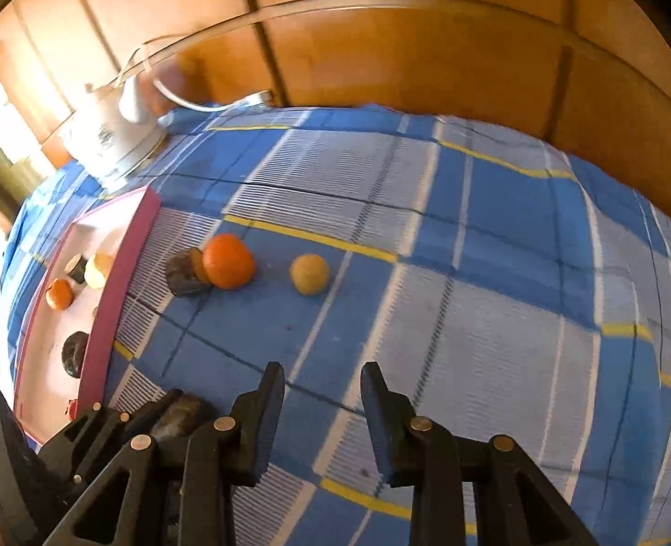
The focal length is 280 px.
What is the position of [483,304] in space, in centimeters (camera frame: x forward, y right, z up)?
(17.6, 10.3, -2.0)

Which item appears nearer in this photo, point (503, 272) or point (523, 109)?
point (503, 272)

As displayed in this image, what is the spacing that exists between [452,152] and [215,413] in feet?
1.031

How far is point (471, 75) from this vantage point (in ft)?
0.833

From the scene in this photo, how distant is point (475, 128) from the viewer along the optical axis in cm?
27.8

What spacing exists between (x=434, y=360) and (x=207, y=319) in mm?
167

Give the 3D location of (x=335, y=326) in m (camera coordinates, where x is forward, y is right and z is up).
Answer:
(0.185, 0.000, -0.035)

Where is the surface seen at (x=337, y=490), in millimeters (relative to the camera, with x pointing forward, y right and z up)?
(127, 3, -124)

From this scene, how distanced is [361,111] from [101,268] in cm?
35.5

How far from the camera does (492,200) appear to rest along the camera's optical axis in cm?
22.2

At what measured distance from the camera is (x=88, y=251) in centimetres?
28.0

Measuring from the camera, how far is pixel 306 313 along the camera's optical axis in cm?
19.4

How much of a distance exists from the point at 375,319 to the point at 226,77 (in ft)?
1.483

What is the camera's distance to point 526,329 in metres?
0.161

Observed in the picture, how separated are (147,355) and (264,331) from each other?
0.109m

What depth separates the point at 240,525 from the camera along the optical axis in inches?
4.56

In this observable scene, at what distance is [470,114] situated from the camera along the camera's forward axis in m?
0.301

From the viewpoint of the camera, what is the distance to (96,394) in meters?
0.159

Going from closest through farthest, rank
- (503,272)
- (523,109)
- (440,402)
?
(440,402), (503,272), (523,109)

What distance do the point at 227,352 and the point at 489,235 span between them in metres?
0.220

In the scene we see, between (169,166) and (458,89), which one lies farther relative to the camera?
(169,166)

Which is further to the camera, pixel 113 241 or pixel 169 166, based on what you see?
pixel 169 166

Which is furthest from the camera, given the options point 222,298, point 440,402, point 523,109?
point 523,109
